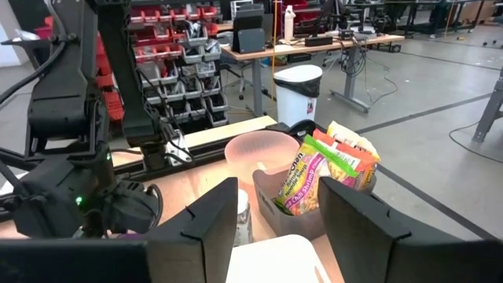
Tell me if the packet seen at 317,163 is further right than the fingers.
Yes
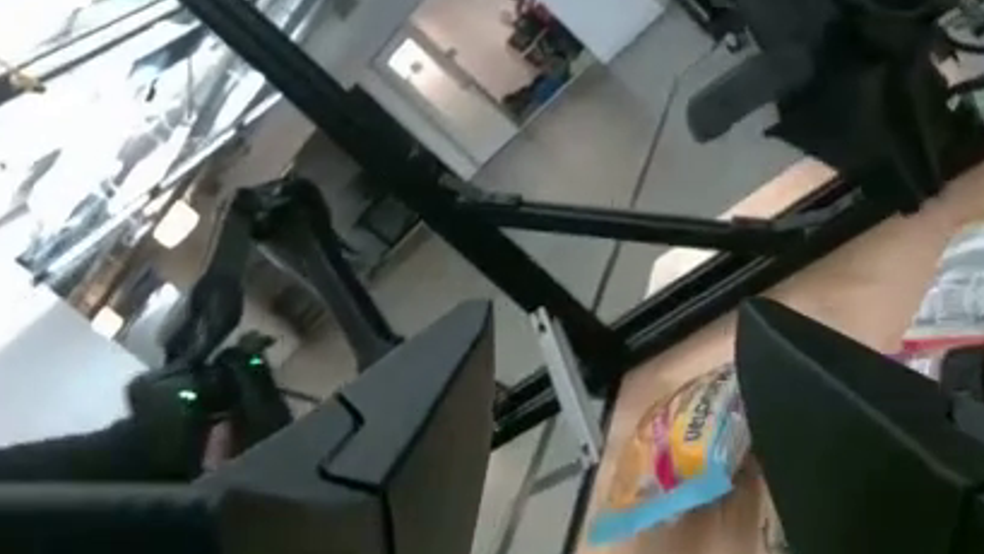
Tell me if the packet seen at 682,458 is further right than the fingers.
Yes
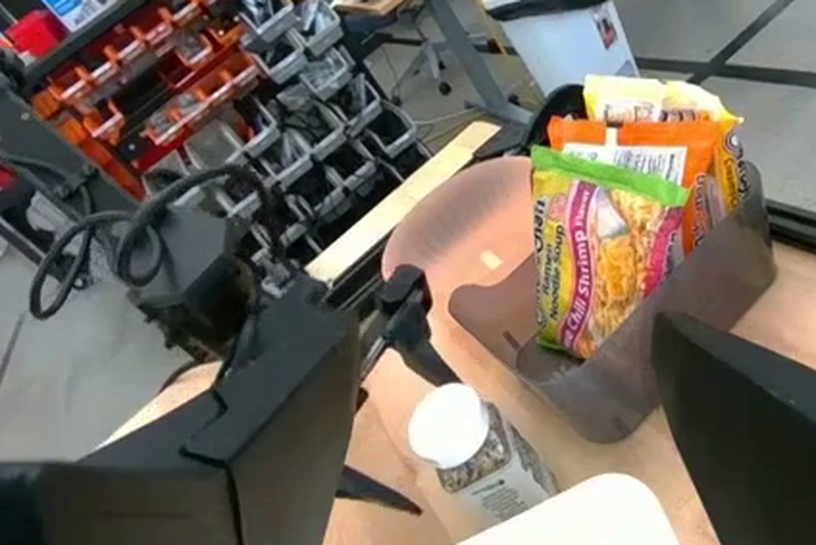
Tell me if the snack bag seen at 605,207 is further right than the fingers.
Yes
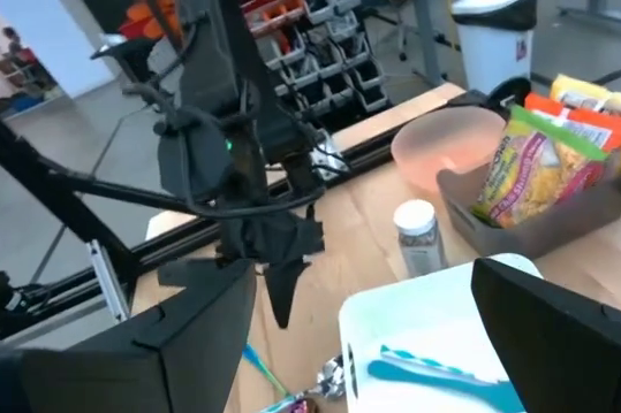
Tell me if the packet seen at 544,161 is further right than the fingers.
Yes
